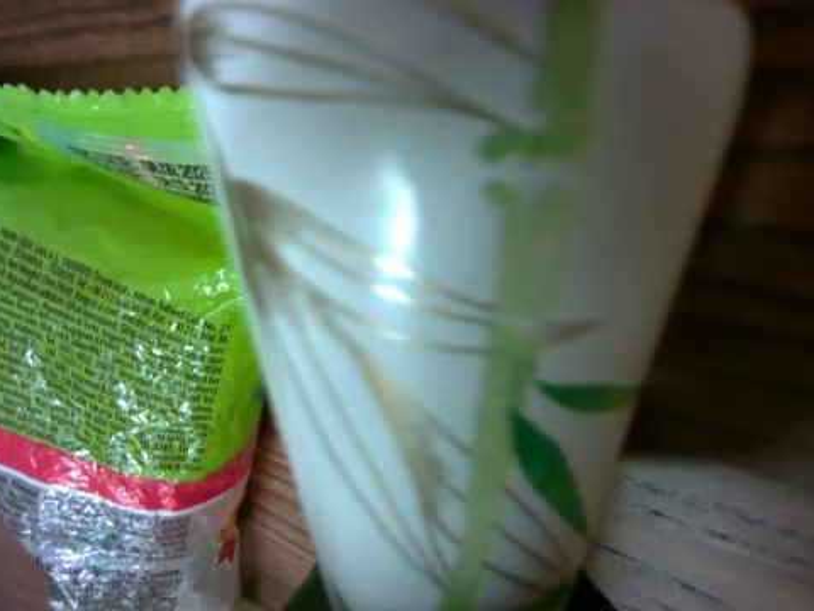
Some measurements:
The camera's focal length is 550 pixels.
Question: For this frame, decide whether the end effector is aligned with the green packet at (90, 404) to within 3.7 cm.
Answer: No

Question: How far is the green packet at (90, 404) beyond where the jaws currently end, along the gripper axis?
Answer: 1.5 cm

